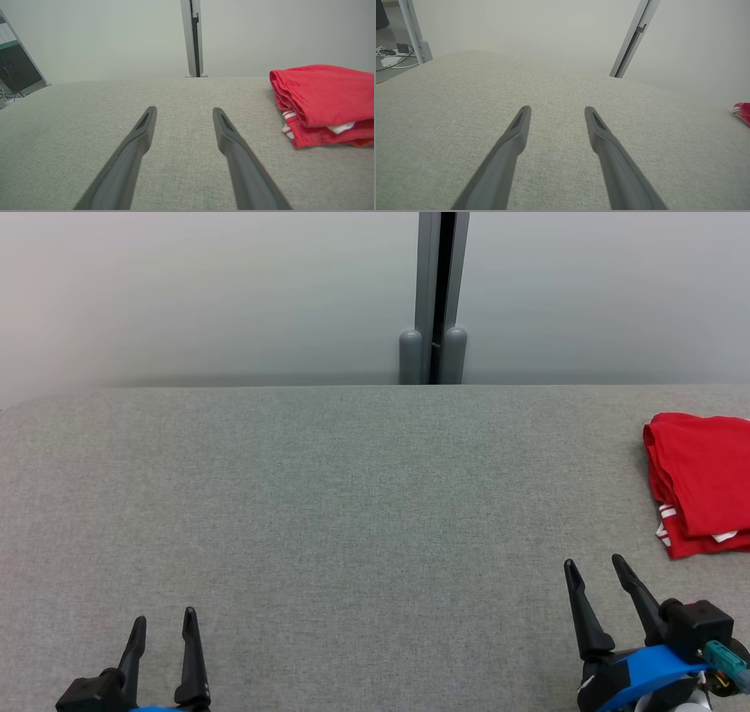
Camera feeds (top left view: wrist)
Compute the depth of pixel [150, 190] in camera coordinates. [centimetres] 15.7 cm
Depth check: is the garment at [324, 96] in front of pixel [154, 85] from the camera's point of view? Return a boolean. true
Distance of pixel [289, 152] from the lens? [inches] 6.8 in
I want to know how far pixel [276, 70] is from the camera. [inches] 10.4 in
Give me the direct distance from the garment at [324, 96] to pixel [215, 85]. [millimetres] 203 mm
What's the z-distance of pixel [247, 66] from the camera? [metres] 0.655 m
